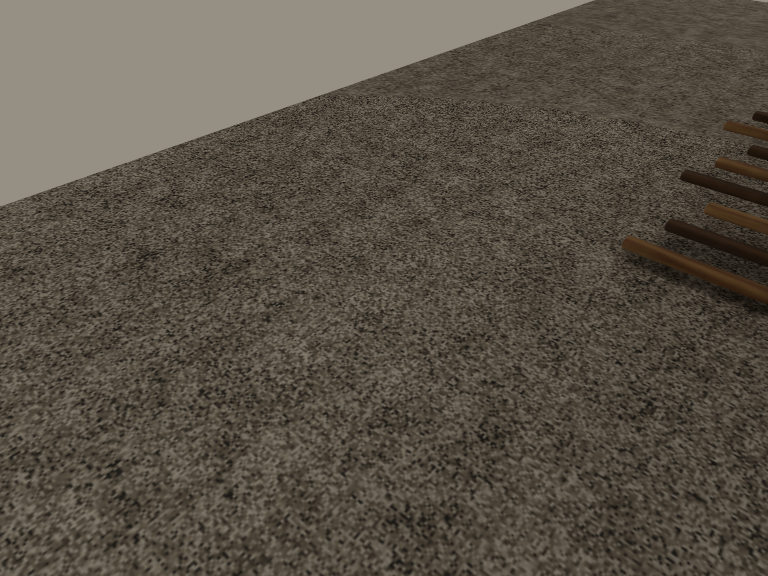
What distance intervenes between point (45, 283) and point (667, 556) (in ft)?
3.960

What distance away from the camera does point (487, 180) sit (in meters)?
1.544

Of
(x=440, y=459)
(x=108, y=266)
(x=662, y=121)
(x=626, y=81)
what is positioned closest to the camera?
(x=440, y=459)

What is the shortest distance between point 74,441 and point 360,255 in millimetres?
659

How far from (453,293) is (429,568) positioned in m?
0.568

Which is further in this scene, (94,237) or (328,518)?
(94,237)

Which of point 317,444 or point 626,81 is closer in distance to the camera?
point 317,444

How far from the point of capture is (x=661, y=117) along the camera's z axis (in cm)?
195.5

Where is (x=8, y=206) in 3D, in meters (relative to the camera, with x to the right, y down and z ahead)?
(-0.940, -0.204, 1.375)

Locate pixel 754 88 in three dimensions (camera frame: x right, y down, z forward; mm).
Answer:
(1506, -811, 2232)

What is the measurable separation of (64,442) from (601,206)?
4.266 feet

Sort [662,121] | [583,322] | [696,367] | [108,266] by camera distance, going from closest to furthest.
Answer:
[696,367] → [583,322] → [108,266] → [662,121]

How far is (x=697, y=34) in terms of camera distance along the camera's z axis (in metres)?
2.911

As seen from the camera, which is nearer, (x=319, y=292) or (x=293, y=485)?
(x=293, y=485)

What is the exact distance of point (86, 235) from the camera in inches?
50.42

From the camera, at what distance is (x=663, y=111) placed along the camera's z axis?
2.002 meters

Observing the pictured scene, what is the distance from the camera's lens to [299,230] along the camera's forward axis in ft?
4.326

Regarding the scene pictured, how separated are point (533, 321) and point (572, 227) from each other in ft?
1.286

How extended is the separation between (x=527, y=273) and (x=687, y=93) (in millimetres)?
1497

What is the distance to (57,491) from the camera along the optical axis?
773mm

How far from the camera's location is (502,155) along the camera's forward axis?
167.6 cm

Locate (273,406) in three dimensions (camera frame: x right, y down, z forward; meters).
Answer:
(-0.181, 0.194, 0.900)

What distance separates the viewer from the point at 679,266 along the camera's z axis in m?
1.181
